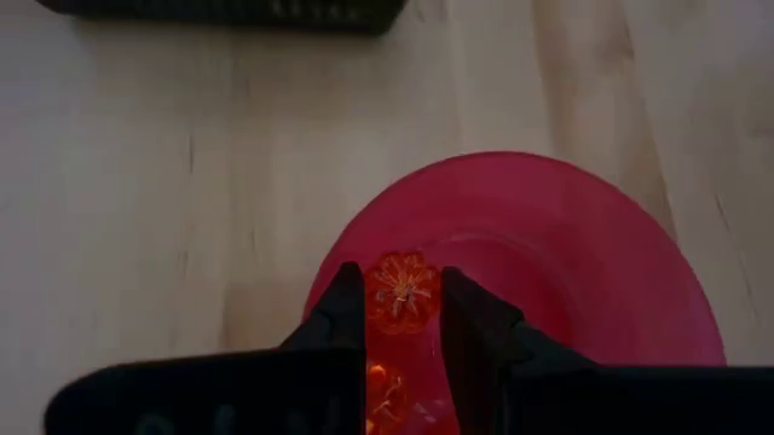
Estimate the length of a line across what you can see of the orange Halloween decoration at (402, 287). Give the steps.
Physical size ≈ 2.2 cm
Edge pixels: (402, 254), (402, 332)
Apparent size = 332 - 254 = 78 px
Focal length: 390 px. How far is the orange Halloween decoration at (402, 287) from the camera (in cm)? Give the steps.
Distance from the camera = focal length * physical size / apparent size = 390 * 2.2 / 78 = 11.0 cm
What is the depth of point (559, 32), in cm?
18.2
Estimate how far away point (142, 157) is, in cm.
14.2
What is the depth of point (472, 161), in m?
0.152
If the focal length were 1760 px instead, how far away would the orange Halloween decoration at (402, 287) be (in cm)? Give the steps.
Distance from the camera = focal length * physical size / apparent size = 1760 * 2.2 / 78 = 49.6 cm
